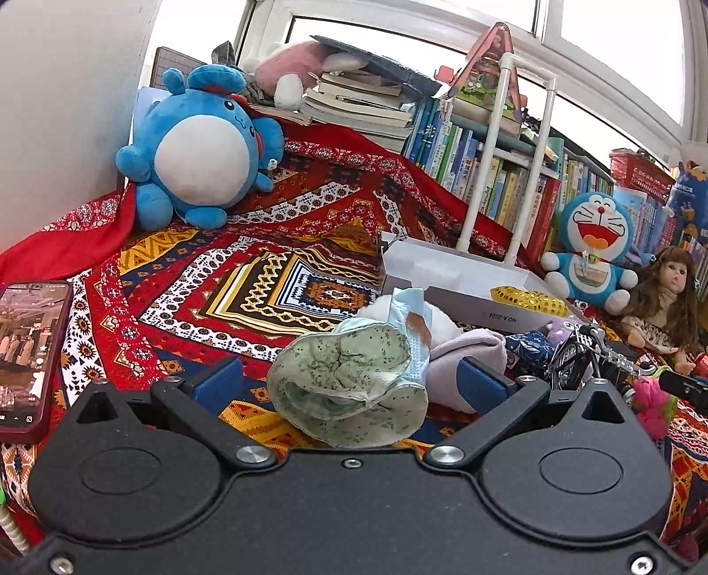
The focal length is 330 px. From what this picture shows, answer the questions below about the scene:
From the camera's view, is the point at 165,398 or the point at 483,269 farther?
the point at 483,269

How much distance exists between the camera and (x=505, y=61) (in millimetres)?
511

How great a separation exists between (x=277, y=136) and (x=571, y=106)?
2.663 ft

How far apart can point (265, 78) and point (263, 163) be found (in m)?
0.176

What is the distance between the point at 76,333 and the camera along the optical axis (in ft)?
0.564

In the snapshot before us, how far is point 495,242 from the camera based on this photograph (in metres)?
0.628

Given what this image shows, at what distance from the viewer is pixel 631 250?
0.575 meters

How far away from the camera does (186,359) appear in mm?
204

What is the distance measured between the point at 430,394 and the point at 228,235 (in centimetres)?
34.8

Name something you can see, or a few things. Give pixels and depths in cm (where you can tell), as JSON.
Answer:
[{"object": "light blue face mask", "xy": [414, 327]}, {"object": "patterned blanket", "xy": [186, 301], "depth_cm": 26.7}, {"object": "lavender cloth", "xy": [473, 351]}, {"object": "crumpled green speckled cloth", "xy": [350, 385], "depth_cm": 17.5}, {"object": "phone", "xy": [31, 350]}]

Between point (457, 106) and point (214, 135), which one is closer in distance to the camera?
point (214, 135)

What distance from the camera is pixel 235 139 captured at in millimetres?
417

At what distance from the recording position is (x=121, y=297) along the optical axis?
240 mm

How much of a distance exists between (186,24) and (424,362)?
63.4 centimetres

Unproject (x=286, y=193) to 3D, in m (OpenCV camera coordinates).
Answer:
(-0.113, -0.149, 0.554)

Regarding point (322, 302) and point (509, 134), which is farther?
point (509, 134)

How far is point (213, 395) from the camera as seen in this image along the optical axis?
104 millimetres

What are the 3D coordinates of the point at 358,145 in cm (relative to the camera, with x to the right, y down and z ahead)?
(1.1, -22.1, 51.3)
